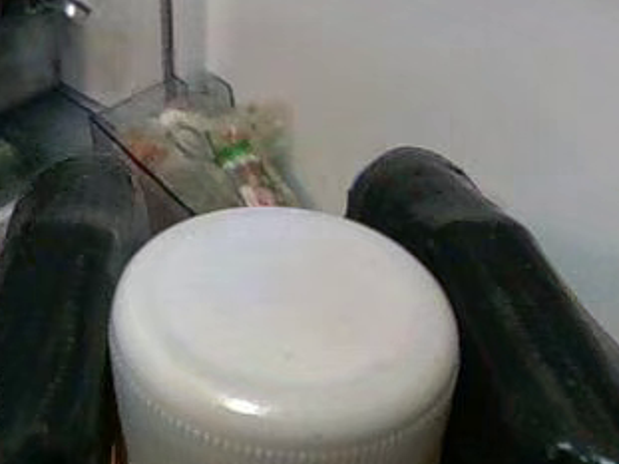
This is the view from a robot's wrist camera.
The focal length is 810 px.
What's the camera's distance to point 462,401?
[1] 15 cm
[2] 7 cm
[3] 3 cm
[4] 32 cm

[2] 7 cm

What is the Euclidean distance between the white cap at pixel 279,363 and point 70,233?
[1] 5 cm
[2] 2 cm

[2] 2 cm

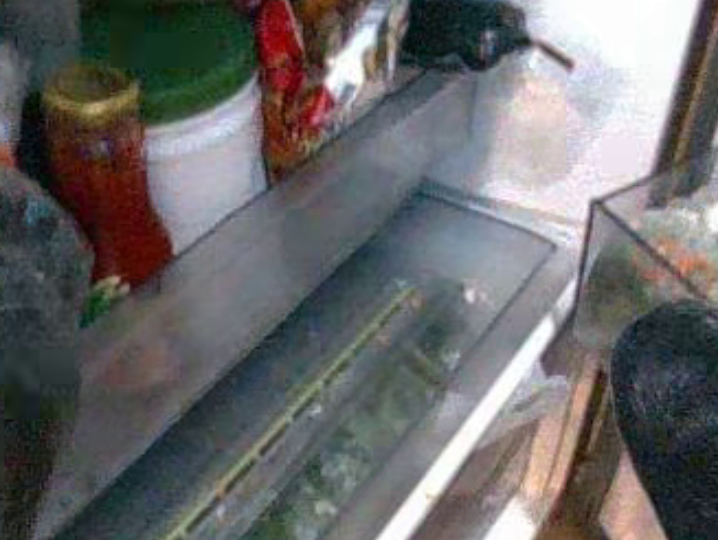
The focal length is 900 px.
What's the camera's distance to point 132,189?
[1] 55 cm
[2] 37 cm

[2] 37 cm

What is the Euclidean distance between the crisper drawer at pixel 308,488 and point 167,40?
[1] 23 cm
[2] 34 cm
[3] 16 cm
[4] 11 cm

[1] 23 cm

